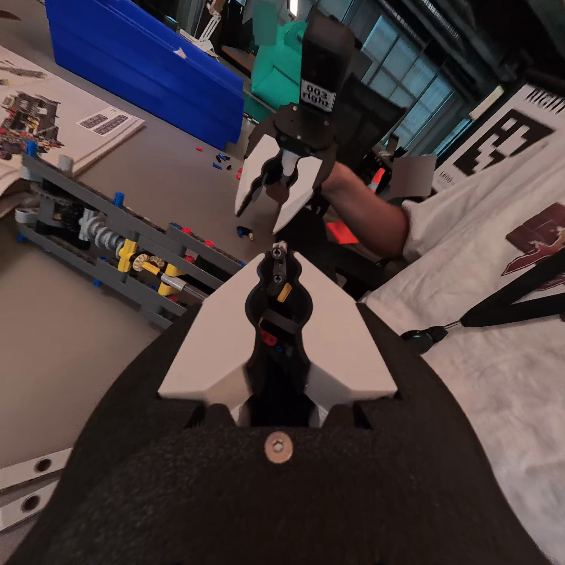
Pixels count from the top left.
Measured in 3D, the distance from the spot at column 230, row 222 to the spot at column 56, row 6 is 37 centimeters.
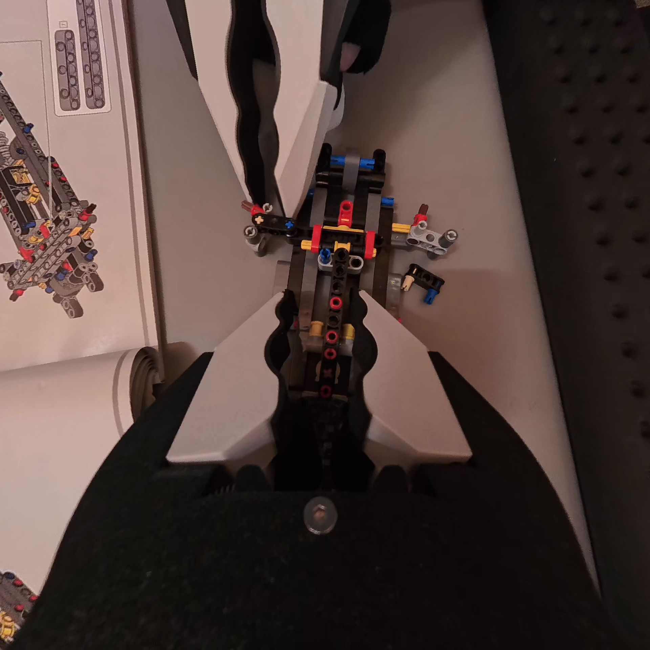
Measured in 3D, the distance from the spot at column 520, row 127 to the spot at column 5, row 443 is 33 centimeters.
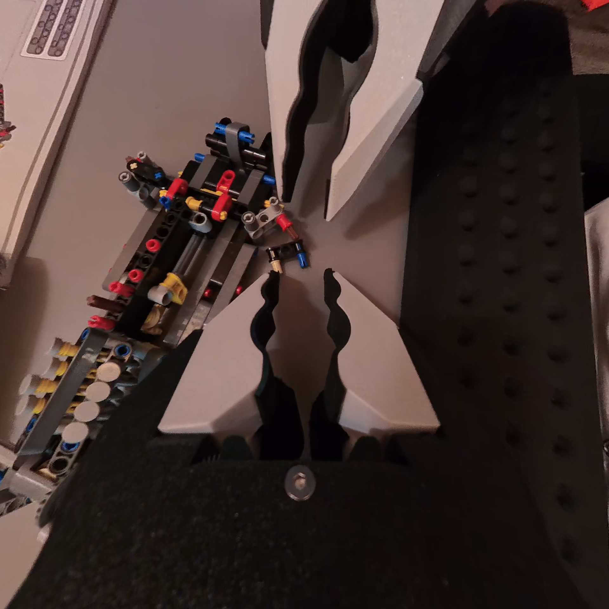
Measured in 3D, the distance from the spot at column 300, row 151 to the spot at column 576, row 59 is 186 centimeters.
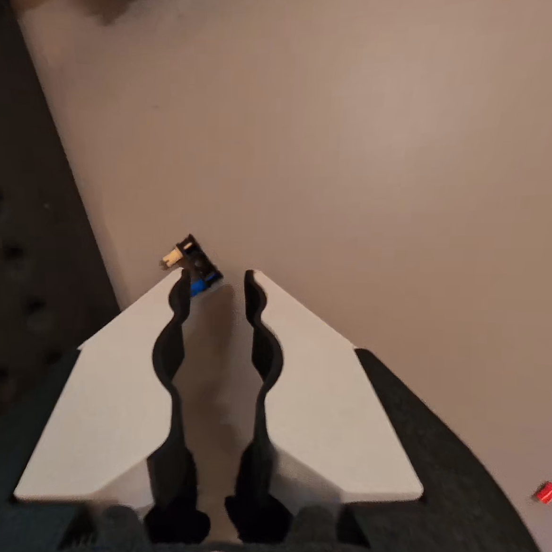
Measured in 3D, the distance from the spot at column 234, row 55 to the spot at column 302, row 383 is 14 centimeters.
